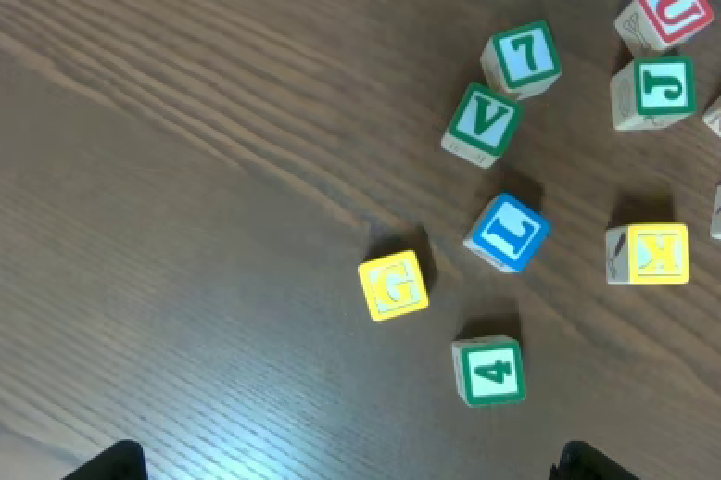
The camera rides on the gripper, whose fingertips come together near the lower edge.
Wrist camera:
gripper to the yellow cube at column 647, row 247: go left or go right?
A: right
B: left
A
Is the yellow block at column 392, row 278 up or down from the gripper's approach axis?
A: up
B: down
B
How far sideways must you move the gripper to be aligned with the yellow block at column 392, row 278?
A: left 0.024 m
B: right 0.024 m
B
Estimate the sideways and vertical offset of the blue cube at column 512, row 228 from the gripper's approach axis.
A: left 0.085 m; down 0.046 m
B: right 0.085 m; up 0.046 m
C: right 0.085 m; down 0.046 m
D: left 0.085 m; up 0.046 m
C
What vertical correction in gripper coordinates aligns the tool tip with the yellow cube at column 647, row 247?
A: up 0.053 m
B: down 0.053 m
B
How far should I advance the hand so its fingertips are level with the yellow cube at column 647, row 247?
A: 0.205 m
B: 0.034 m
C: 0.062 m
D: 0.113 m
A
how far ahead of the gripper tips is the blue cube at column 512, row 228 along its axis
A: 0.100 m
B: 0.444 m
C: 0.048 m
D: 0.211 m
D
